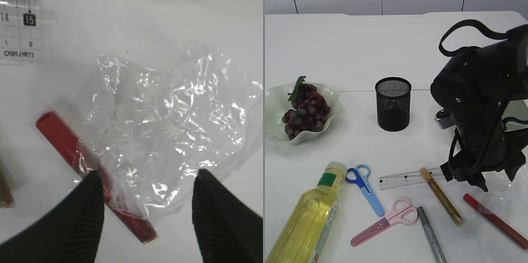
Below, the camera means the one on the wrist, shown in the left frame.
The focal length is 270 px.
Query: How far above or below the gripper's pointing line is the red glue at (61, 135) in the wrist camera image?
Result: Up by 0.2 cm.
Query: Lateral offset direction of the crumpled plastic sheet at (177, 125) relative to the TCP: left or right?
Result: Right.
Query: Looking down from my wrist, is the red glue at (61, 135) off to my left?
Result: Yep.
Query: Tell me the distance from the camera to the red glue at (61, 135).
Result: Approximately 15.5 cm.
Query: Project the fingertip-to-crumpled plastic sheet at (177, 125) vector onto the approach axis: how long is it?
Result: Approximately 7.4 cm.
